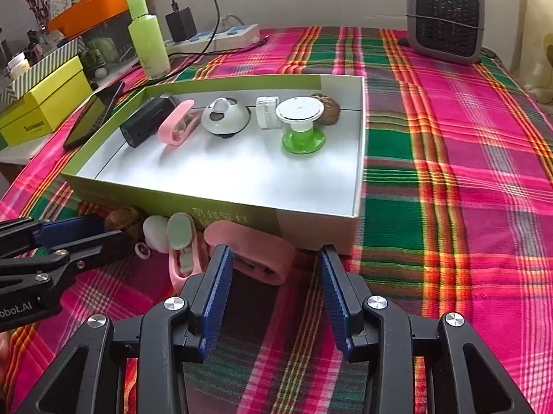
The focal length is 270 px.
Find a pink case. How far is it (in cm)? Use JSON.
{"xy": [265, 257], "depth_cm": 12.5}
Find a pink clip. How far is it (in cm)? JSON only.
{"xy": [174, 130], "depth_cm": 22.4}
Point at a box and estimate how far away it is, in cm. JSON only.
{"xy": [244, 179], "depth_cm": 19.0}
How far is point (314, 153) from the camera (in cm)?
19.6
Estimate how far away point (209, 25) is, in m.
0.579
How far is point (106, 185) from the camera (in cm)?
16.2
